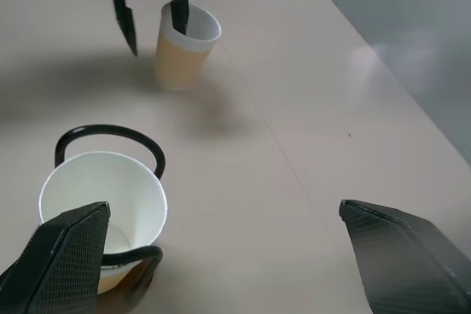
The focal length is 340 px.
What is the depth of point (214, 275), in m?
0.30
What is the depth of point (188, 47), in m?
0.36
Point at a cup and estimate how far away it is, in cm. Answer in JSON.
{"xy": [182, 55], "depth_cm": 37.5}
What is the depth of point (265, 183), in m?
0.39
